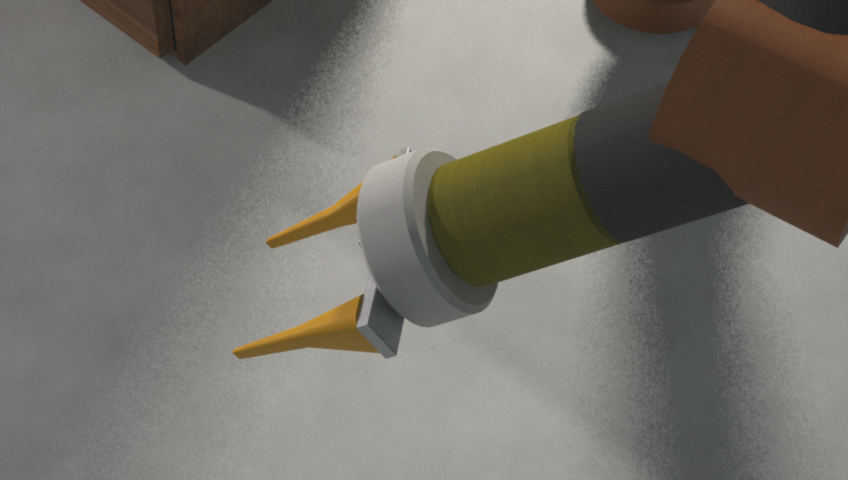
Q1. Let me know the depth of the surface at (x=699, y=321). Answer in a sentence.
A1. The camera's distance to the surface at (x=699, y=321) comes out to 84.2 cm.

Q2. I'd like the distance from the camera to the surface at (x=302, y=236). Answer in a sentence.
A2. The depth of the surface at (x=302, y=236) is 65.2 cm.

Q3. distance camera the surface at (x=828, y=279)
Answer in a sentence.
A3. From where the picture was taken, the surface at (x=828, y=279) is about 86.4 cm away.

Q4. What is the distance between the camera and the surface at (x=519, y=122)? Answer in a sentence.
A4. Measured from the camera, the surface at (x=519, y=122) is 92.1 cm away.

Q5. Tell me which of the surface at (x=299, y=58) and the surface at (x=551, y=185) is more distant from the lens. Answer in a sentence.
A5. For the surface at (x=299, y=58) versus the surface at (x=551, y=185), the deeper object is the surface at (x=299, y=58).

